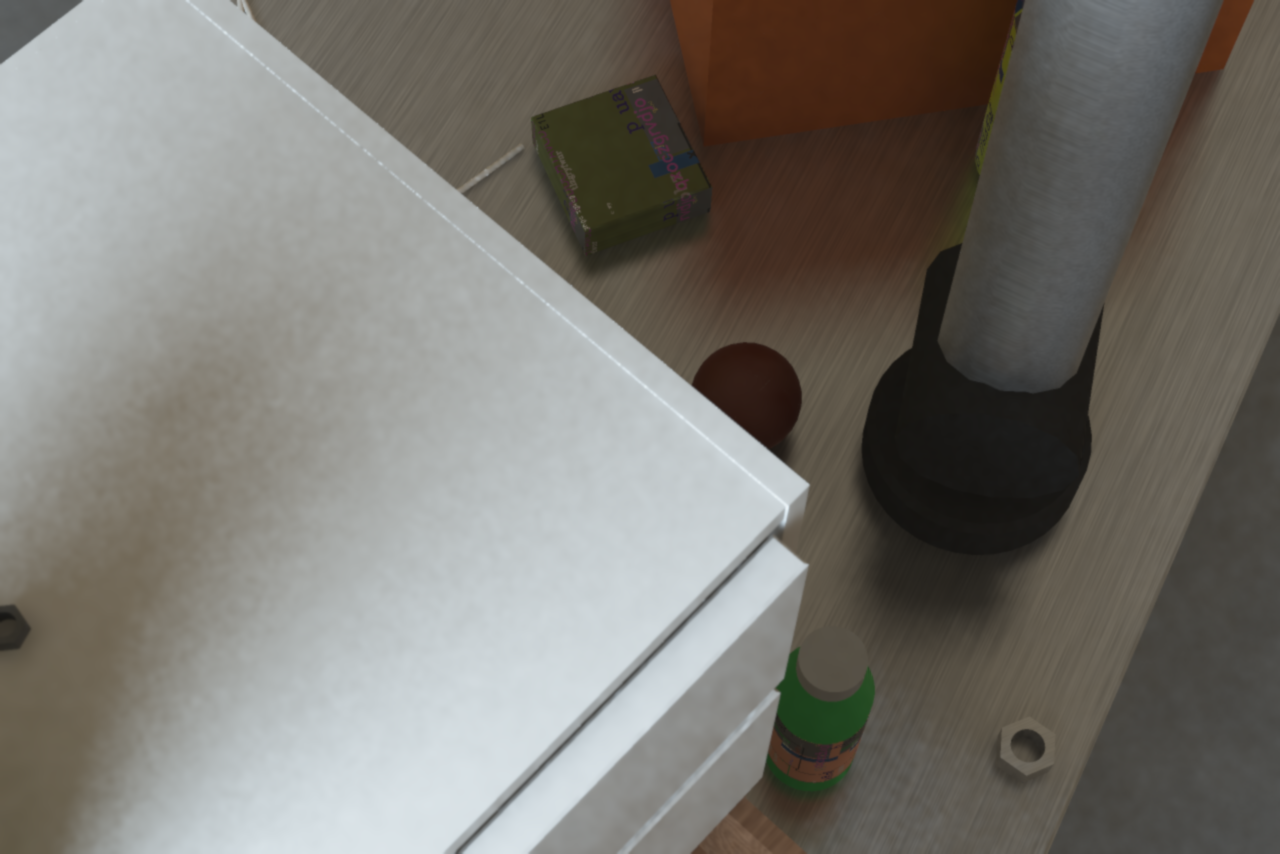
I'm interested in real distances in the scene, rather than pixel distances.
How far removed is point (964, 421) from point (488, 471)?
0.471 metres

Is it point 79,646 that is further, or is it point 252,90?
point 252,90

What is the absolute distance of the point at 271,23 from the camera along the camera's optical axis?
3.963 feet

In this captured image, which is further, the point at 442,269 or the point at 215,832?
the point at 442,269

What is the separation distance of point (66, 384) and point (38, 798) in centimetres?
10.7

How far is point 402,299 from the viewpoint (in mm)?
548

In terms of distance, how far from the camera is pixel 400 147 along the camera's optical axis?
22.32 inches

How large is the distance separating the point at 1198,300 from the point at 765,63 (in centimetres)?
26.5

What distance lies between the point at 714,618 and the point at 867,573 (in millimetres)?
555

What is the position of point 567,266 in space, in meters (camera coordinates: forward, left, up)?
(1.142, 0.039, 0.086)

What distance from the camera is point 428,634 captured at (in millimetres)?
509

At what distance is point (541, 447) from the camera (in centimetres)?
53.0

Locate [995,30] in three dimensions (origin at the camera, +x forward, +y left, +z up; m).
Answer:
(1.124, -0.188, 0.210)

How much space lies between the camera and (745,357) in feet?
3.468

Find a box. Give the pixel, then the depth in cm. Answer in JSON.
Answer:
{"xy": [621, 164], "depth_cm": 113.8}

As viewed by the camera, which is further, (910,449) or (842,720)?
(910,449)

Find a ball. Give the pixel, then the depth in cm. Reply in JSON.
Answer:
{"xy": [752, 389], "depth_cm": 104.9}

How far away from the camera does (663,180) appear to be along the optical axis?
113.4 cm

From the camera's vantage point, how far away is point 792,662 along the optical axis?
0.938m
